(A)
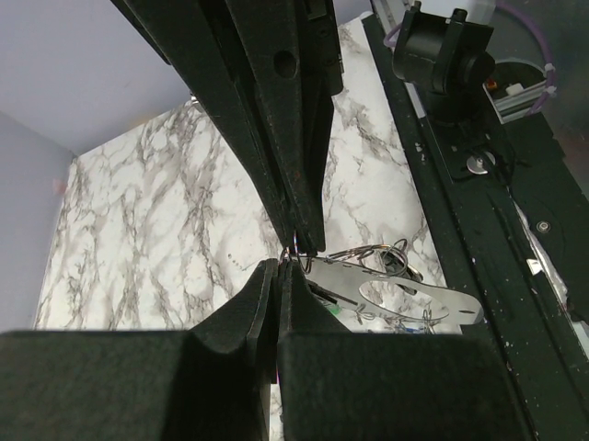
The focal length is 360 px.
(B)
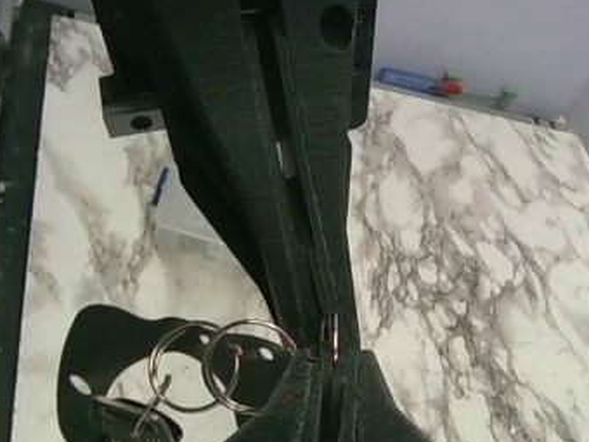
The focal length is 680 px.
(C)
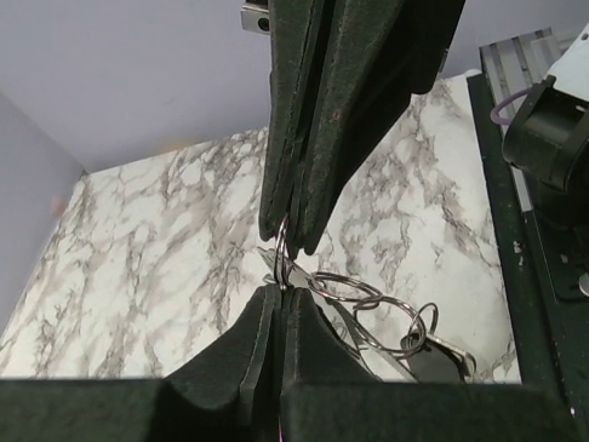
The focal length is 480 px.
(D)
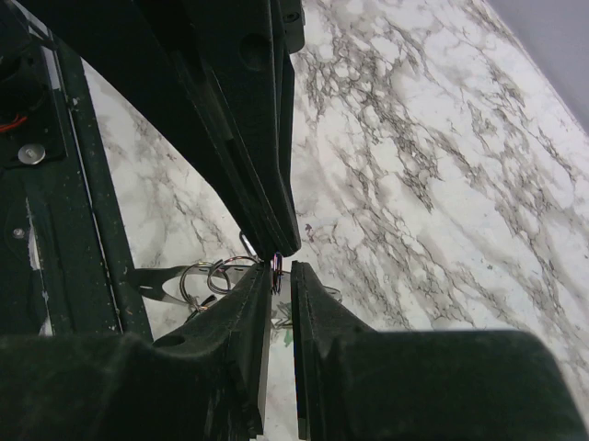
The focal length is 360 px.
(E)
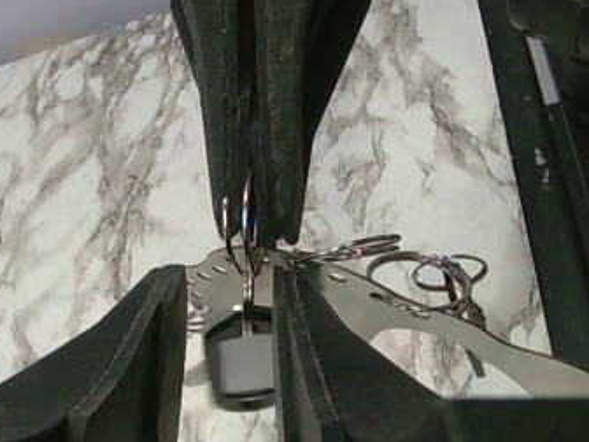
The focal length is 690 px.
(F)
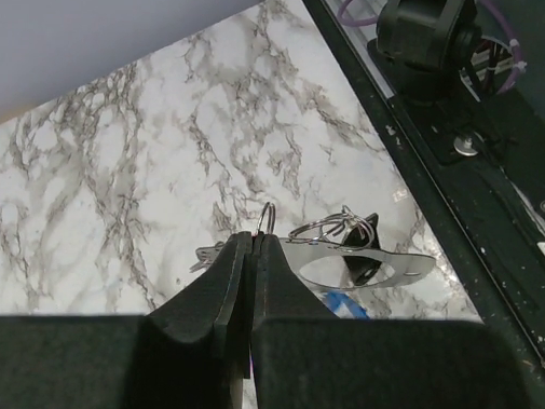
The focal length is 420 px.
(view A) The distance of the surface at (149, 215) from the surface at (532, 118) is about fifty-nine centimetres.
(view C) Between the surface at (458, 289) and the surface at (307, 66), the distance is thirty-nine centimetres.
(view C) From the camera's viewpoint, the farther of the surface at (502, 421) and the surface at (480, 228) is the surface at (480, 228).
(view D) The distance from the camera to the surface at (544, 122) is fifty-eight centimetres.
